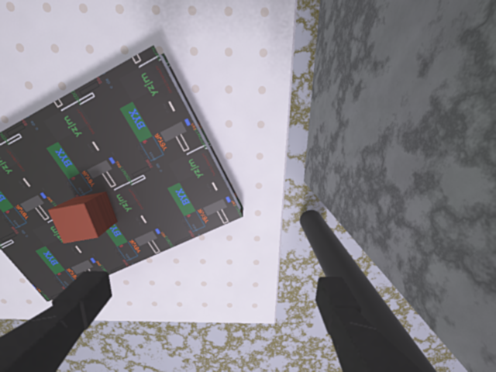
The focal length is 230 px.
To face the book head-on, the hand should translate 9.1 cm to the left and 3.1 cm up.
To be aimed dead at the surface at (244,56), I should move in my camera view up.
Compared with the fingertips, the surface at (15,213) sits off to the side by 18.7 cm to the left.
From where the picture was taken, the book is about 18.3 cm away.
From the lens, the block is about 16.8 cm away.
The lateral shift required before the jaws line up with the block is 10.7 cm to the left.
